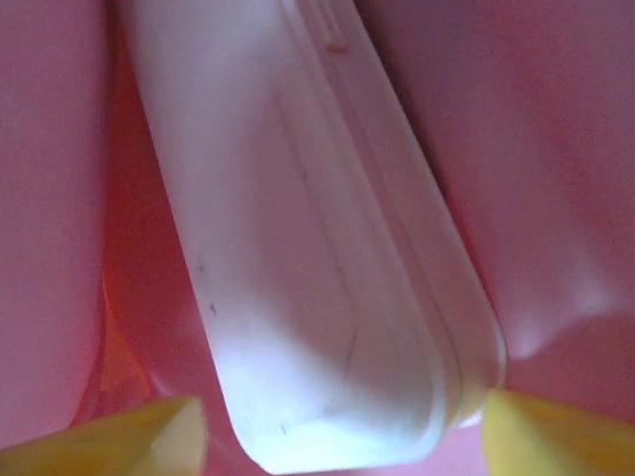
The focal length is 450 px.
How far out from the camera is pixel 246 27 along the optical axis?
0.349ft

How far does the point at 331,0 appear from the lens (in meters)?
0.11

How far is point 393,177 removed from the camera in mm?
99

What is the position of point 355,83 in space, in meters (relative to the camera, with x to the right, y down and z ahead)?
(0.009, -0.035, 0.102)

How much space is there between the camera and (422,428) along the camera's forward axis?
8.2 centimetres

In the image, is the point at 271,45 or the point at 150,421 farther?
the point at 271,45

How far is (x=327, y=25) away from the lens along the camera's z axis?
10.2 cm

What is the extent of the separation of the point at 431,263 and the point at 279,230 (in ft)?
0.12

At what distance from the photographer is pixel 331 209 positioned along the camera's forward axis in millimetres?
96

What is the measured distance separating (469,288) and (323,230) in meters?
0.04

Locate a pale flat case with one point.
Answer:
(308, 257)

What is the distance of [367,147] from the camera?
0.10 metres

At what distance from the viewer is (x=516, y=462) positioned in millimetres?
73

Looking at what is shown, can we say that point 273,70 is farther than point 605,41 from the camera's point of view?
Yes

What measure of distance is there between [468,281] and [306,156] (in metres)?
0.05

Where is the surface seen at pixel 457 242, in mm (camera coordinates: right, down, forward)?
(32, 1, 103)

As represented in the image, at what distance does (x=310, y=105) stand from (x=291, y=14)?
2.1cm
